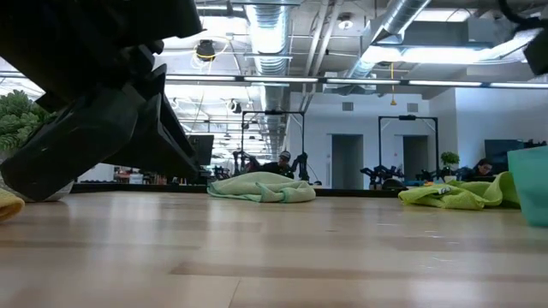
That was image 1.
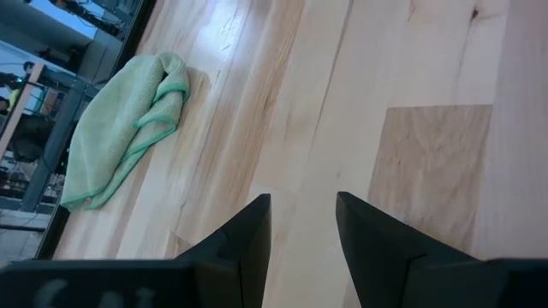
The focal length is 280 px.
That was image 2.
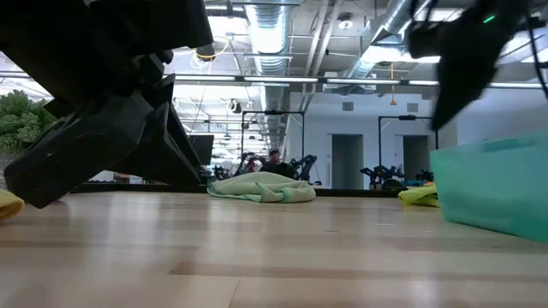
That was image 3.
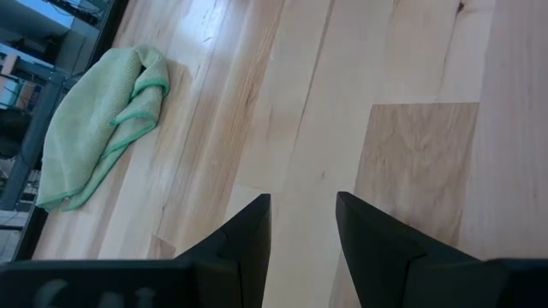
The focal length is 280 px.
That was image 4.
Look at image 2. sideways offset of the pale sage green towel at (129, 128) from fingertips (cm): left by 19.0
